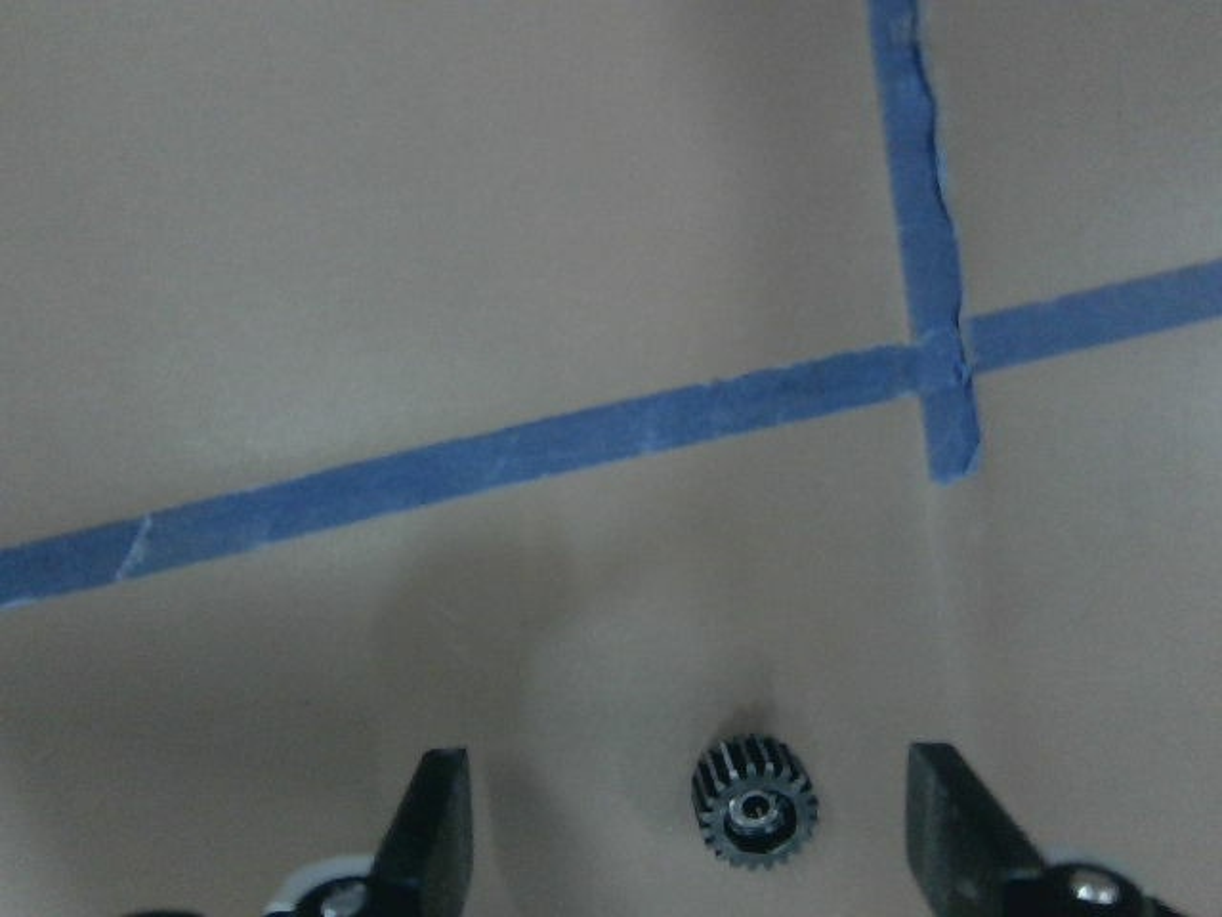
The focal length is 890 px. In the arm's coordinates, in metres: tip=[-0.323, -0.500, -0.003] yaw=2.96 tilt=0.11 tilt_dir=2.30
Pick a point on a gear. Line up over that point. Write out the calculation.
Gear: at (753, 793)
Going straight down, the gripper lands at: (682, 771)
Gap right in the picture ≈ 0.012 m
Gap up in the picture ≈ -0.002 m
Picture right, in the arm's axes = (cos(yaw), sin(yaw)) = (cos(2.96), sin(2.96)) = (-0.984, 0.181)
Picture up, in the arm's axes = (-sin(yaw), cos(yaw)) = (-0.181, -0.984)
Move = gap right · picture right + gap up · picture up = 0.012 · (-0.984, 0.181) + (-0.002) · (-0.181, -0.984) = (-0.011, 0.004) m
New position = tip + move = (-0.323, -0.500) + (-0.011, 0.004) = (-0.334, -0.496) m
Distance to move = √((-0.011)² + 0.004²) = 0.012 m
Lined up before moving (within 0.02 m)? 0.012 < 0.02, so yes
